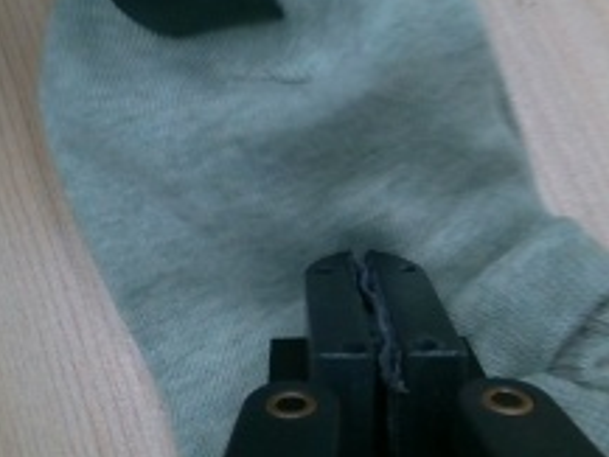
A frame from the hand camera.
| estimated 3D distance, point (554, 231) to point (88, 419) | 3.5 in |
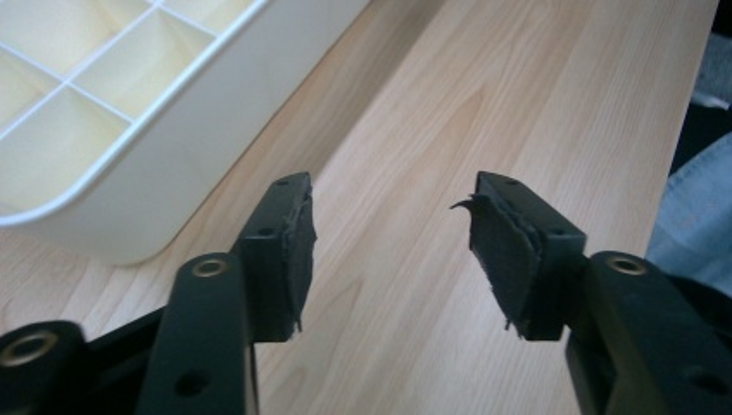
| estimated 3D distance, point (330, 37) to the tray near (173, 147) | 4.9 in |
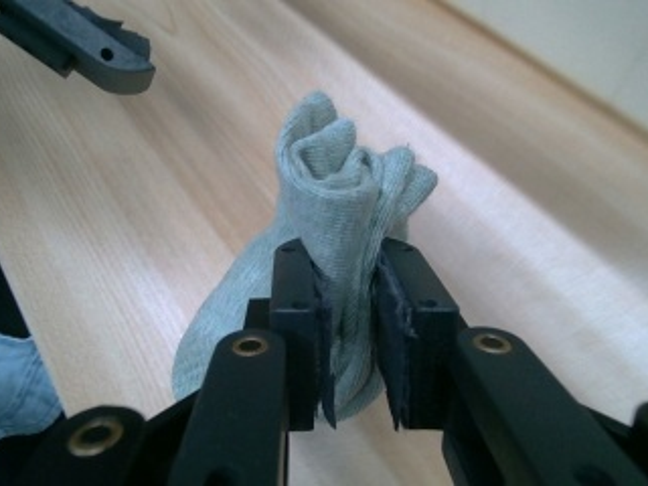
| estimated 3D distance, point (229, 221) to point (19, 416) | 8.5 in |
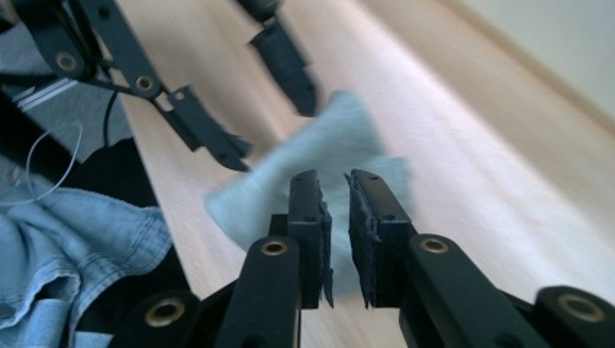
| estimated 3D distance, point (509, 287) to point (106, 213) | 12.5 in |
